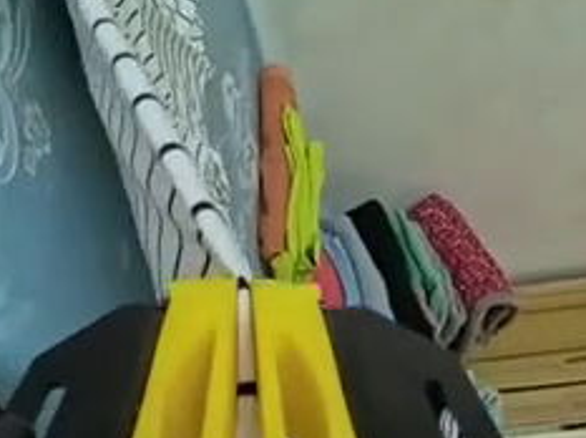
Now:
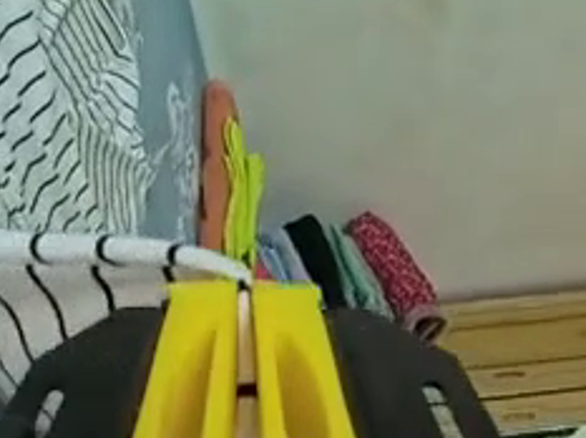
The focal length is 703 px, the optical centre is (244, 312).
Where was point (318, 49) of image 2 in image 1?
[377, 27]
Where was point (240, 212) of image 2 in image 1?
[302, 203]
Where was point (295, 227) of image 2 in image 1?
[359, 214]
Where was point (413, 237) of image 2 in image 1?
[481, 220]
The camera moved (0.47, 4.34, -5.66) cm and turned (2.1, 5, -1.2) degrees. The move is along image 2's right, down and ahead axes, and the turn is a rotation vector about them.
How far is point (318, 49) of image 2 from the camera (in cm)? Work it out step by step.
Match in image 1: (377, 27)
Lens distortion: too large to triangulate
Depth by eye ≈ 172.5 cm
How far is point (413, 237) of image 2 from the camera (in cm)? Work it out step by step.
Match in image 1: (481, 220)
Lens distortion: too large to triangulate
Depth by eye ≈ 237.0 cm
